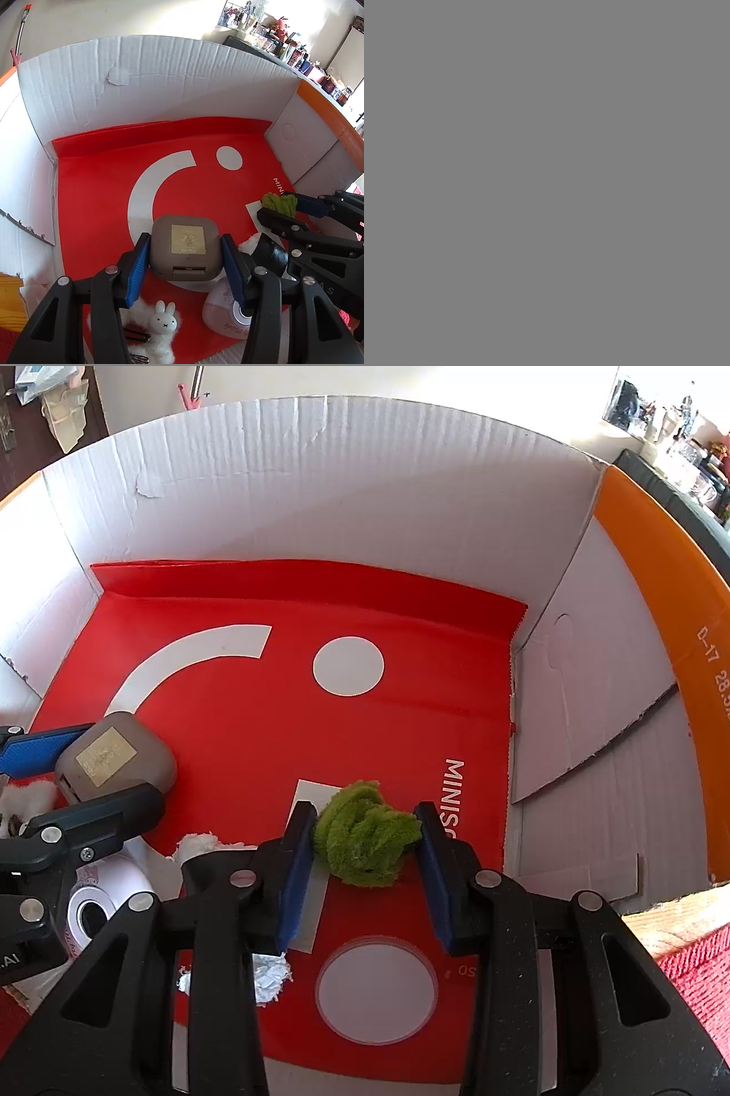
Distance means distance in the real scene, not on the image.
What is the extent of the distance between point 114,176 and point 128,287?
0.11 meters

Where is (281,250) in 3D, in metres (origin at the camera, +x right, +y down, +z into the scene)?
(0.084, 0.057, 0.121)

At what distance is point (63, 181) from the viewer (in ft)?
0.44

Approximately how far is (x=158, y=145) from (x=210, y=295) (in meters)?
0.14

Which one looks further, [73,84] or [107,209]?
[107,209]

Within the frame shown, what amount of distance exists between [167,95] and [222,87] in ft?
0.19

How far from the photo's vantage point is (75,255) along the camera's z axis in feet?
0.36

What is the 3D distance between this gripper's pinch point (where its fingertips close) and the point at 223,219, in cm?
4.3

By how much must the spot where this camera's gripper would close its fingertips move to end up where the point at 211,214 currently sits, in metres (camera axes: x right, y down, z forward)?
(0.024, -0.014, 0.024)

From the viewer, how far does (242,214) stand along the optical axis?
0.520 feet

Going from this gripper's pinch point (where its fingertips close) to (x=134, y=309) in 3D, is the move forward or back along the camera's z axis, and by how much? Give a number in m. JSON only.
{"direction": "back", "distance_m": 0.030}

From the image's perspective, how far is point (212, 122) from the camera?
0.608ft

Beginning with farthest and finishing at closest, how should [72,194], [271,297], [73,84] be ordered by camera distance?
[72,194]
[73,84]
[271,297]

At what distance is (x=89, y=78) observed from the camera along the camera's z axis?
0.332 ft

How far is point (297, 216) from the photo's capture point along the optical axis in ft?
0.56

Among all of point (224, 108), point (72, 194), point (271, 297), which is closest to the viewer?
point (271, 297)

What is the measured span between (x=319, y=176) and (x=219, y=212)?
0.13m

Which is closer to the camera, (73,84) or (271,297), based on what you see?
(271,297)

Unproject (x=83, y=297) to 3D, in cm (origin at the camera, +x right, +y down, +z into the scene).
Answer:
(-4.8, 5.4, 5.9)

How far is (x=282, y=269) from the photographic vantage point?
0.11m

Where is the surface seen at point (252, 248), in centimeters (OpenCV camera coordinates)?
(5.5, 5.1, 11.9)

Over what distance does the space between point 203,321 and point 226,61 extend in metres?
0.23

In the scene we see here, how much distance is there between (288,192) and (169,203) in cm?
13.0

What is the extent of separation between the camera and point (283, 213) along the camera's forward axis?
0.14 meters

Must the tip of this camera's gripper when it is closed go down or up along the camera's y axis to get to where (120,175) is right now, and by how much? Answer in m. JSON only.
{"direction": "up", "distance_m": 0.050}

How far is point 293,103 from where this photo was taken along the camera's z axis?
161 mm
